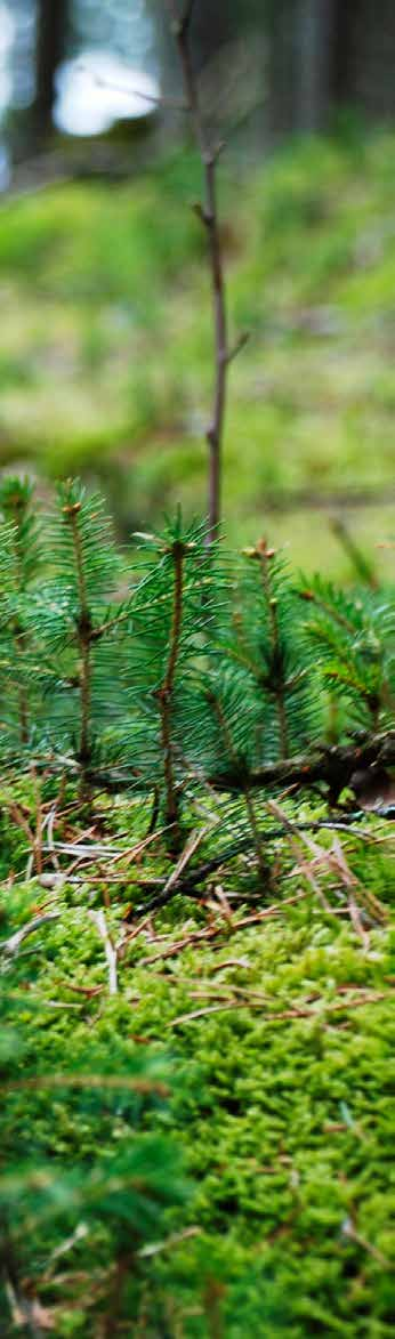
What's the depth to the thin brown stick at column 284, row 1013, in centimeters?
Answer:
47.7 cm
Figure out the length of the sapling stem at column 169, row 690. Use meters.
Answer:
0.119 m
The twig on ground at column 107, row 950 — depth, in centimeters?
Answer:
51.2 cm
